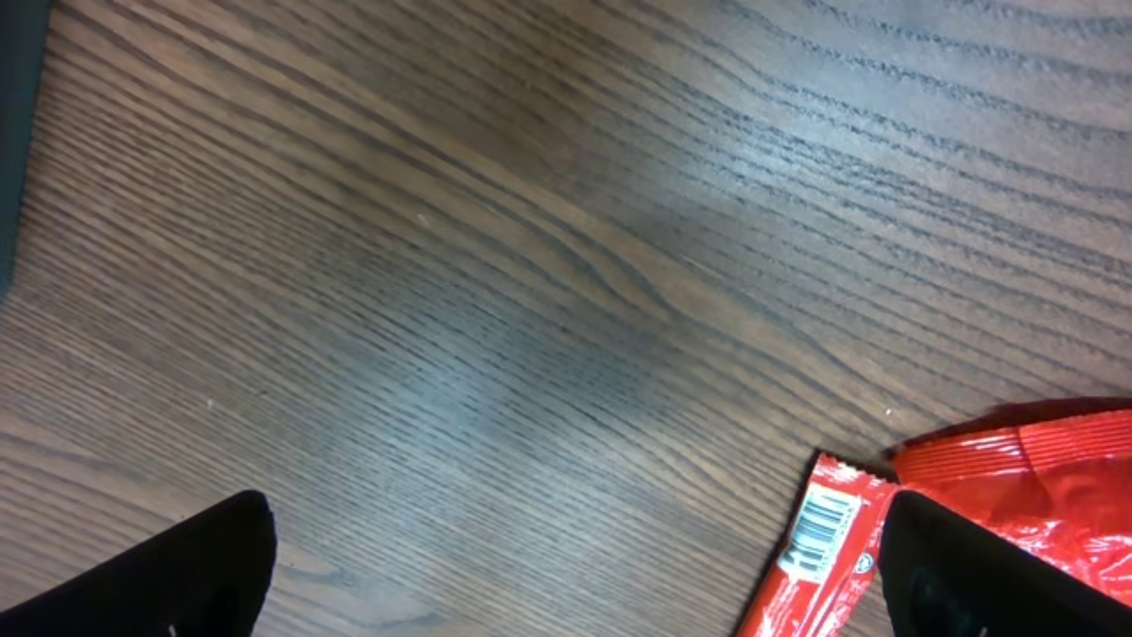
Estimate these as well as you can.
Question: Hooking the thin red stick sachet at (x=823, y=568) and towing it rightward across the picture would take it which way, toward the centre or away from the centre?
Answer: away from the centre

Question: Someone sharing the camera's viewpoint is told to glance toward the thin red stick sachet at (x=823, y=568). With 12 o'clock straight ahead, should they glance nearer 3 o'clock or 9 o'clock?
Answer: 3 o'clock

